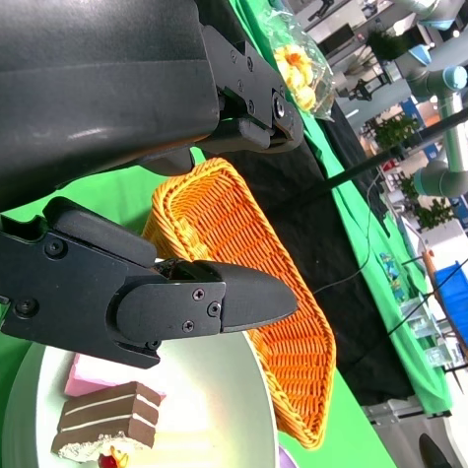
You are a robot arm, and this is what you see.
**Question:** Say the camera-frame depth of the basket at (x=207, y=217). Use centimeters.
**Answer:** 48.7 cm

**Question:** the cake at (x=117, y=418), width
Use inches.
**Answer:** 1.4 in

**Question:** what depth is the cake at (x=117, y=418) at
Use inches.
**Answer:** 9.0 in

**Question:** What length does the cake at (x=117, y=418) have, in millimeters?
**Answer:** 62 mm

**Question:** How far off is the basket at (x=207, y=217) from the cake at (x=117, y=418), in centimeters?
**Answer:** 29.4 cm

